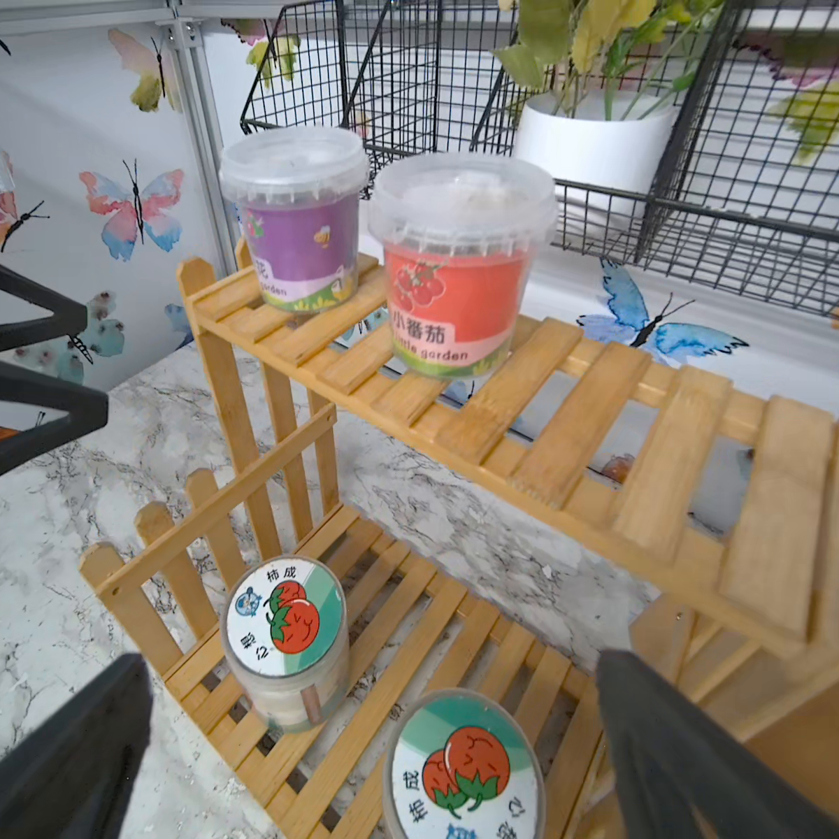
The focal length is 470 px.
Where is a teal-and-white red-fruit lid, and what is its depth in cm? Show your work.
Position in the image: (287, 601)
Edge pixels: (225, 616), (345, 616)
Size in the image = 345 - 225 = 120 px
Actual size ≈ 7.9 cm
Depth = focal length × actual size / size in the image = 470 × 7.9 / 120 = 30.9 cm
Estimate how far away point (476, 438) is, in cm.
17.6
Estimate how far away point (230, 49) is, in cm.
59.5
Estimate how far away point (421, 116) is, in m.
0.46
